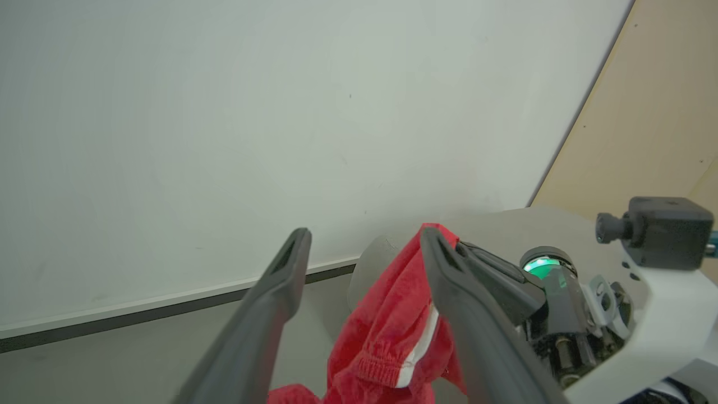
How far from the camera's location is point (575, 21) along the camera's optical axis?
102.1cm

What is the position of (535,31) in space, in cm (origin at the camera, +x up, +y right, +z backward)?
(65.9, 63.2, -94.1)

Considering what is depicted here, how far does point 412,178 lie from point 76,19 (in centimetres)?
85.4

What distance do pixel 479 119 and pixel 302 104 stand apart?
2.315ft

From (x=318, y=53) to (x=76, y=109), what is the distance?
446 mm

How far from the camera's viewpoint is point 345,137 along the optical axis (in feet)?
2.37

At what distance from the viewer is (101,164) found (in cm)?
46.3

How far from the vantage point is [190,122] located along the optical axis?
1.689 ft

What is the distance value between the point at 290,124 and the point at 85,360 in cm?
68.1

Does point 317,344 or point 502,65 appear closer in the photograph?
point 317,344

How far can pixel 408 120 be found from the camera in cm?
81.5

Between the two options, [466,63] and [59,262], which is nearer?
[59,262]

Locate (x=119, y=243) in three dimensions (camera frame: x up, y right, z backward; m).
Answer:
(-0.057, -0.486, -0.535)

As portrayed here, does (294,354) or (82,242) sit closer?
(82,242)

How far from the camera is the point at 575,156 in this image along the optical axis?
1.18m

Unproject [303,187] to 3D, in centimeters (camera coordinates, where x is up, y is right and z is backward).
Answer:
(7.4, -14.8, -72.3)

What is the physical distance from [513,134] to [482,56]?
0.46 meters

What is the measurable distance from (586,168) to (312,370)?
4.410 ft

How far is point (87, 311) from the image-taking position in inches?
21.80

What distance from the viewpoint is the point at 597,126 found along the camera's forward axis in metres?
1.10

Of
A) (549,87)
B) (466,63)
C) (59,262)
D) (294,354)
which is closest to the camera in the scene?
(59,262)

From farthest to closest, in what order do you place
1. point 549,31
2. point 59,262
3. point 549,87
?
1. point 549,87
2. point 549,31
3. point 59,262

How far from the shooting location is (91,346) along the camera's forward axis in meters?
0.57
